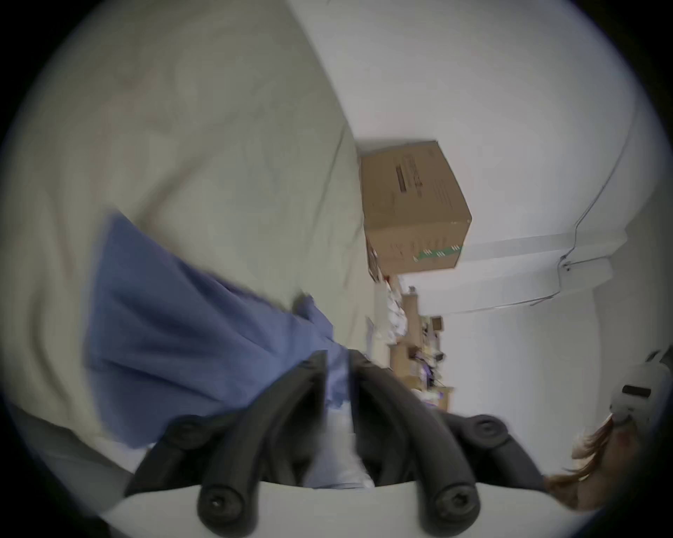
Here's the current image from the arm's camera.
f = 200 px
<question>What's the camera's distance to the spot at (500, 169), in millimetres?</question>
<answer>1030 mm</answer>
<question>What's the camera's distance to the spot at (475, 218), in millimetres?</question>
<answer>1584 mm</answer>
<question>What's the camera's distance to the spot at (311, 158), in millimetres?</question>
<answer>446 mm</answer>
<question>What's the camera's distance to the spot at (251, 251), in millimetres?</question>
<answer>231 mm</answer>
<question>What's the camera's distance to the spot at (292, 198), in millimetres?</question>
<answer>341 mm</answer>
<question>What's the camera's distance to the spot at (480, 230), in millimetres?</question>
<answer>1727 mm</answer>
